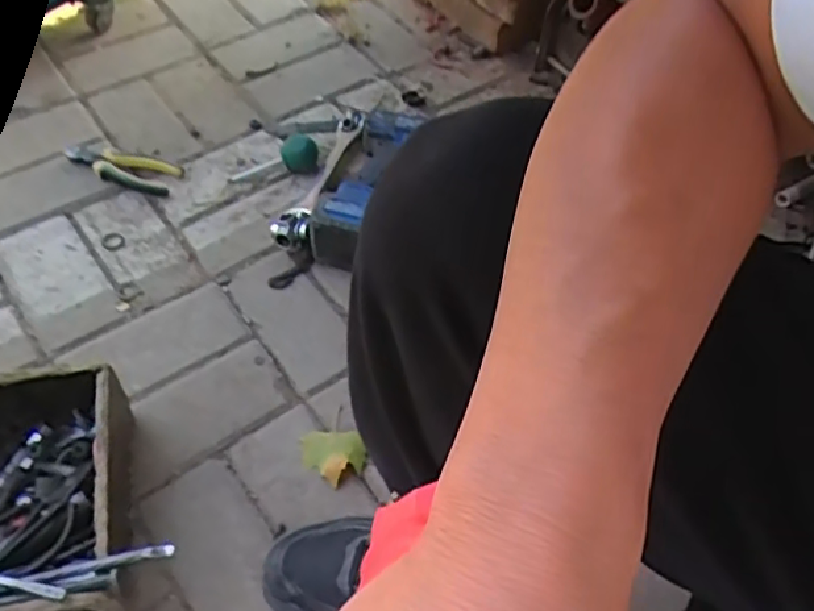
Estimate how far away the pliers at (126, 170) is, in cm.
95.8
